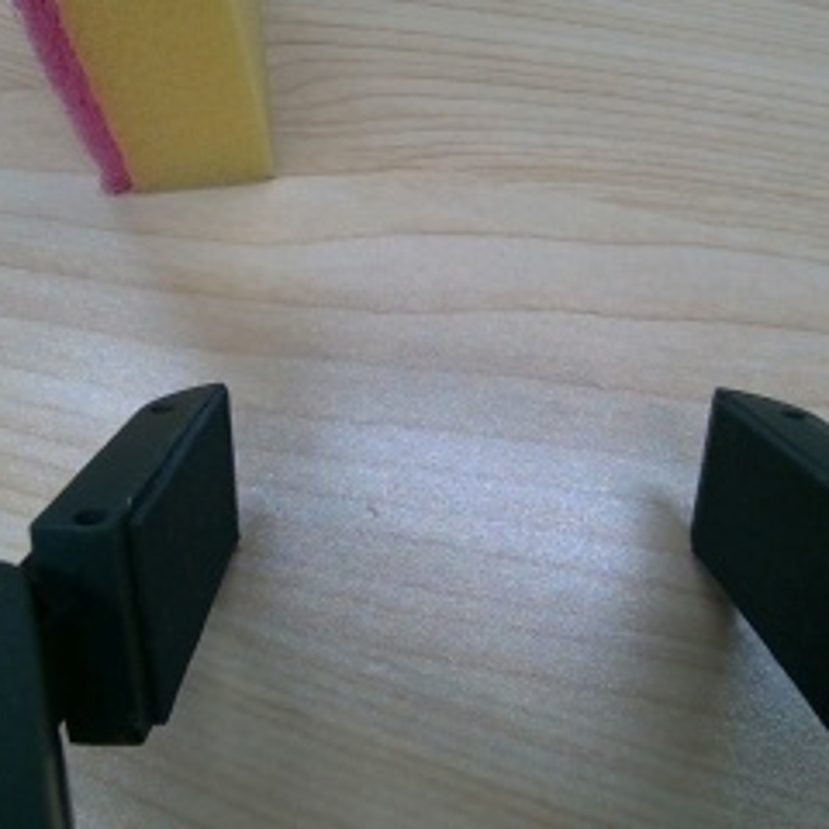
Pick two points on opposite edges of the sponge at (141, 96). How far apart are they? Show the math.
Real size: about 3.2 cm
Edges: (60, 96), (267, 96)
Apparent size = 267 - 60 = 207 px
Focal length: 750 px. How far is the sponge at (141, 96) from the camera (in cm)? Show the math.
Depth = focal length * real size / apparent size = 750 * 3.2 / 207 = 11.6 cm
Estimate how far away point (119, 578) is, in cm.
6.4
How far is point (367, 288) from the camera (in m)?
0.128
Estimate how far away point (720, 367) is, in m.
0.122
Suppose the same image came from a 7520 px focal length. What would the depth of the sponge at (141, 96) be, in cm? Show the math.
Depth = focal length * real size / apparent size = 7520 * 3.2 / 207 = 116.3 cm
